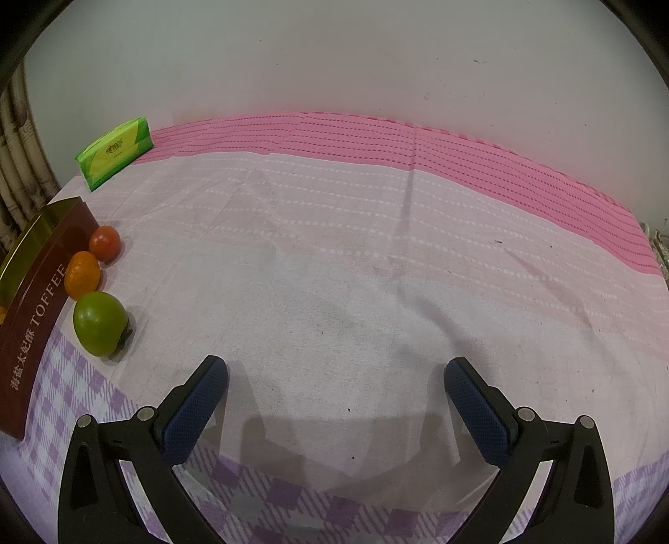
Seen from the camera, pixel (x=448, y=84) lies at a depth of 23.6 centimeters.
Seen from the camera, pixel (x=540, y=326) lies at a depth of 12.0 centimeters.
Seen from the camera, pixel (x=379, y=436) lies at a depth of 9.2 centimeters.
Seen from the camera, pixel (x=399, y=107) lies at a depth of 28.4 centimeters.
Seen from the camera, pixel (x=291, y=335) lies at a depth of 12.0 centimeters.
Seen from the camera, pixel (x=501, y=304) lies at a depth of 13.0 centimeters.
